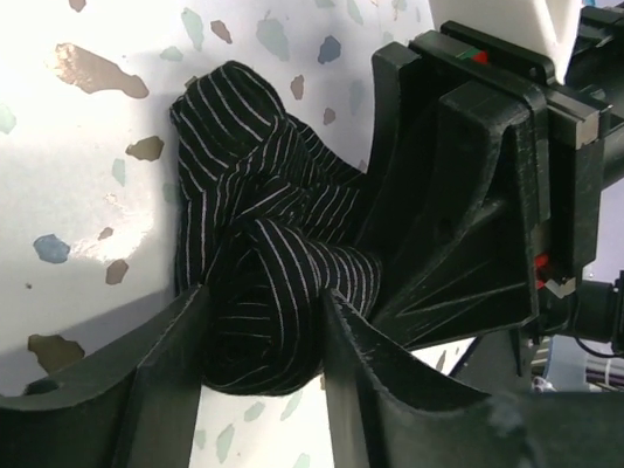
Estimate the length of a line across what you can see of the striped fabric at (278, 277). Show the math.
Physical size ≈ 10.3 cm
Edges: (272, 88), (282, 393)
Size in the image = √((282 - 272)² + (393 - 88)²) = 305 px
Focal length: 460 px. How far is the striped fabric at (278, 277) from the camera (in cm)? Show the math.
Distance from the camera = focal length · physical size / size in the image = 460 · 10.3 / 305 = 15.5 cm
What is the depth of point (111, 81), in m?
0.14
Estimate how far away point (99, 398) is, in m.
0.07
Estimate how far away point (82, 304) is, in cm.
13.2
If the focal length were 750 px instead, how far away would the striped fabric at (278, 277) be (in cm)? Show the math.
Distance from the camera = focal length · physical size / size in the image = 750 · 10.3 / 305 = 25.3 cm
